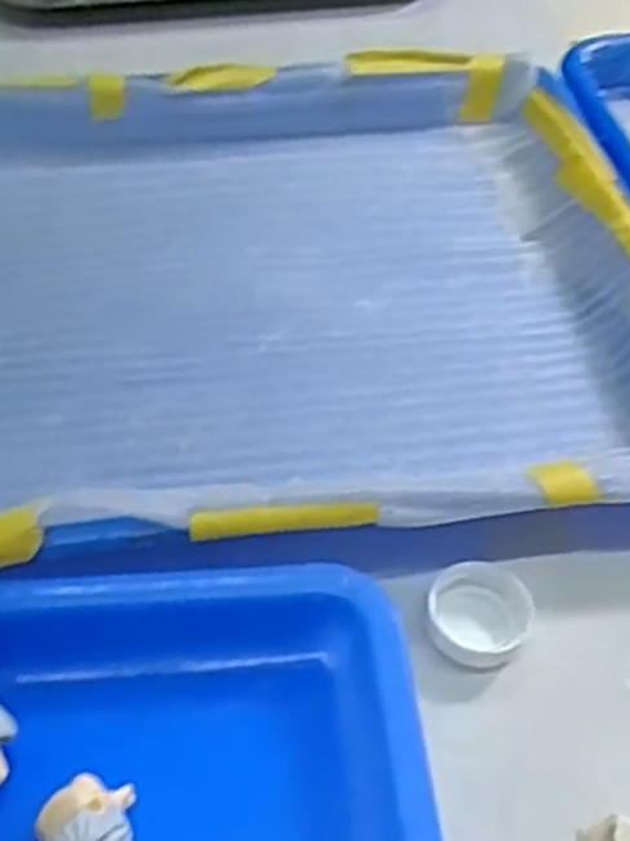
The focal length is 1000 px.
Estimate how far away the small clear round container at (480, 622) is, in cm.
30.3
